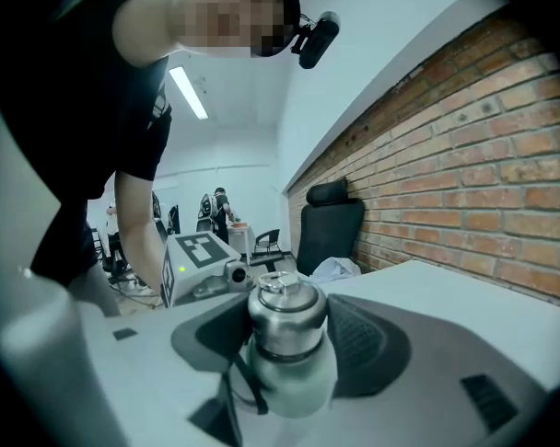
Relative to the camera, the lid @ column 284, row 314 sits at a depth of 8 cm.
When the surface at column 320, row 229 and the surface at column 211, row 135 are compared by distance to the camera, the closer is the surface at column 320, row 229.
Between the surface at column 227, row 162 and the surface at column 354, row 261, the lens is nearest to the surface at column 354, row 261.
